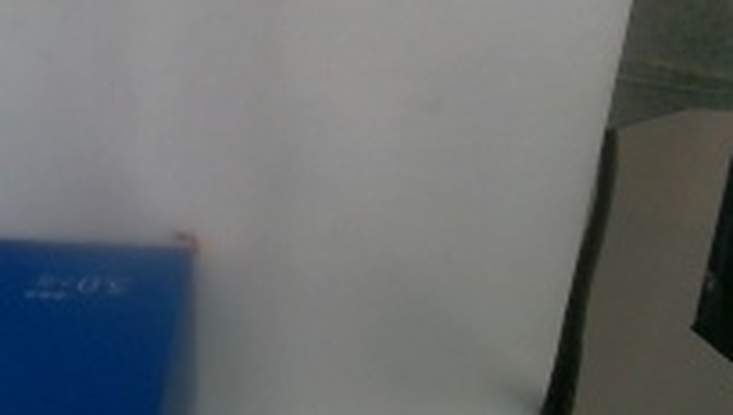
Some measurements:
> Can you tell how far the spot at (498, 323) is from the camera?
0.318 m
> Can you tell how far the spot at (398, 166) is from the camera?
0.282 m
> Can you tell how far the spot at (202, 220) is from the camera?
0.284 m
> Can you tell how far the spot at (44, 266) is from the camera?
0.265 m
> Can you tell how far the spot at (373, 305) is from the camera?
0.308 m
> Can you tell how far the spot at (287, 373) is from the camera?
0.320 m
